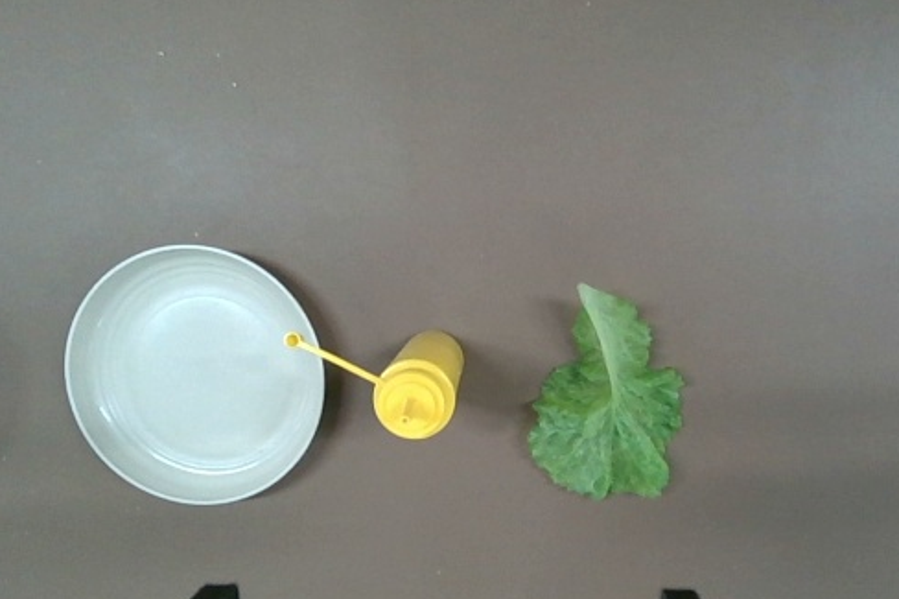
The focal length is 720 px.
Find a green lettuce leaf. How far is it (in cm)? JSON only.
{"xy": [607, 408], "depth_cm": 52.9}
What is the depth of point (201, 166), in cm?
53.6
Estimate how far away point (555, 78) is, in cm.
52.0
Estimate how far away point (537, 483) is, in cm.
56.3
